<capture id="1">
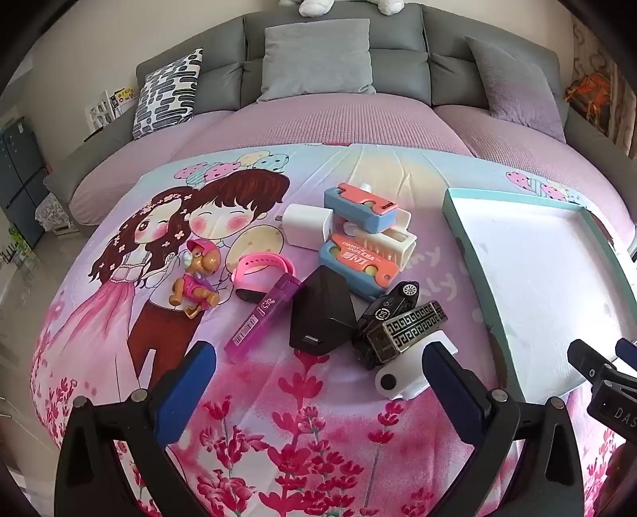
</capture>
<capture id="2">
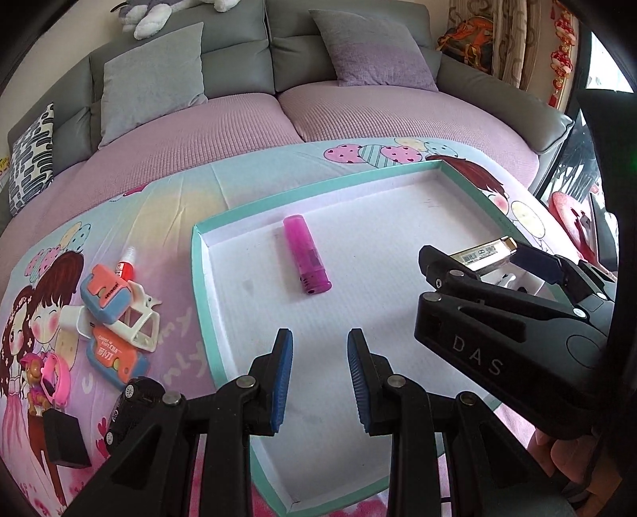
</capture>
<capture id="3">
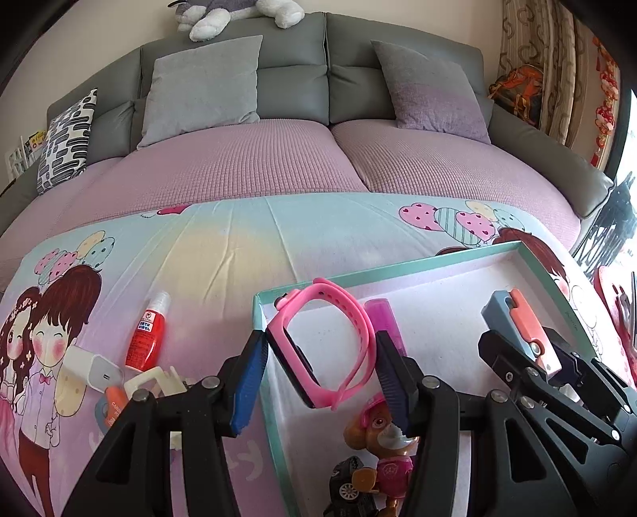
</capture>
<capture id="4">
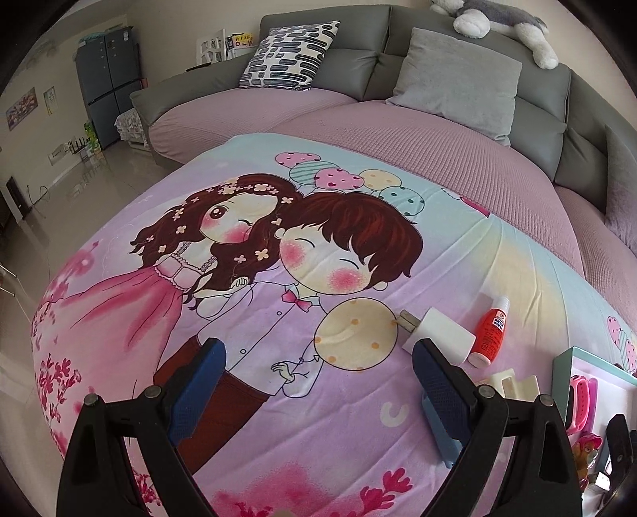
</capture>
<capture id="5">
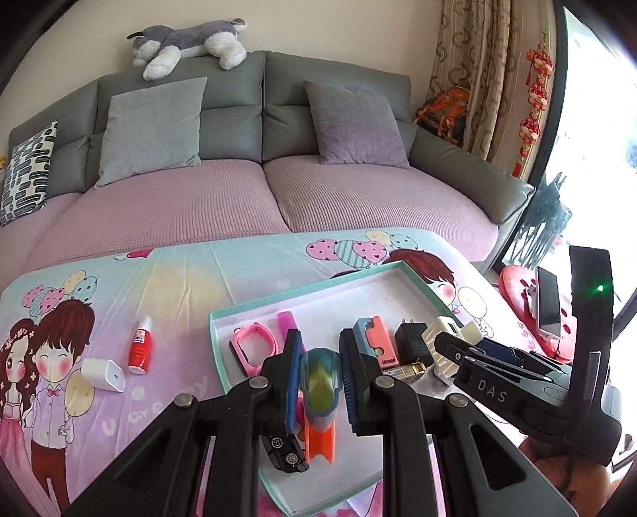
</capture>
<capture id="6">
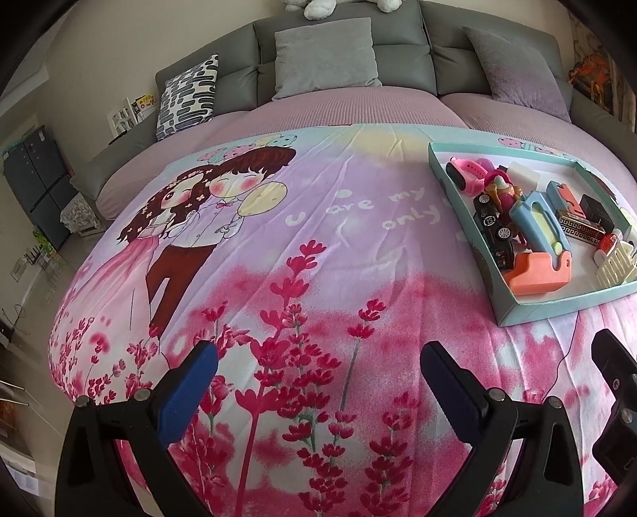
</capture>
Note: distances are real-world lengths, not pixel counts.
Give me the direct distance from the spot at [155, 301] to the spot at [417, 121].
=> around 55.3cm
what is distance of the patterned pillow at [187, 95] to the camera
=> around 78.0cm
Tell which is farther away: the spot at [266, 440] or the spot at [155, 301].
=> the spot at [155, 301]
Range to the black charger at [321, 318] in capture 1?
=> around 14.4cm
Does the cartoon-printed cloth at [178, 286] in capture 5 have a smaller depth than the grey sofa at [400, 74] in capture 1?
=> yes
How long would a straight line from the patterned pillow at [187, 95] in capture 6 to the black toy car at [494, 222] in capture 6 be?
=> around 124.7cm
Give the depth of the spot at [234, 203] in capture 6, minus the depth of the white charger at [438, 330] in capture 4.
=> 15.0cm
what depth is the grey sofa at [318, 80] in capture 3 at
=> around 66.7cm
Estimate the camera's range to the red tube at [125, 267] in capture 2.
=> around 19.0cm
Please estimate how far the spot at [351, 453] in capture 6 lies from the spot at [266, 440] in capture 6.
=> around 4.9cm
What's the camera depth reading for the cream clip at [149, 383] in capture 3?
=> around 12.1cm
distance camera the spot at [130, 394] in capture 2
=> around 10.2cm
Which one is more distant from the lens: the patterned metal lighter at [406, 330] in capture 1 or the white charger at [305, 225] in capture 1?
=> the white charger
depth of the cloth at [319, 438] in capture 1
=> around 13.3cm
